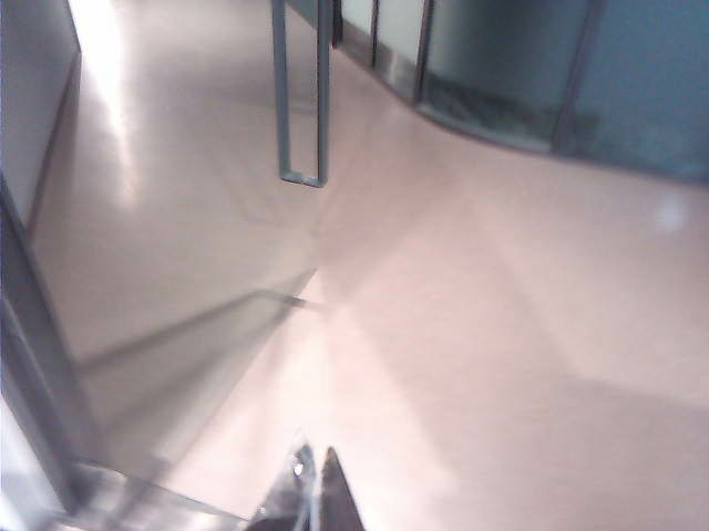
- From the camera's point of view, how much farther is the point at (687, 43) than the point at (309, 49)? In m, please. Roughly is fine. Just the number.
= 1.0
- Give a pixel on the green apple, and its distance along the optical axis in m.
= no green apple in this image
- Estimate the distance from the camera to the floor near (443, 332). In m, please. Roughly is fine. Just the number.
= 1.5
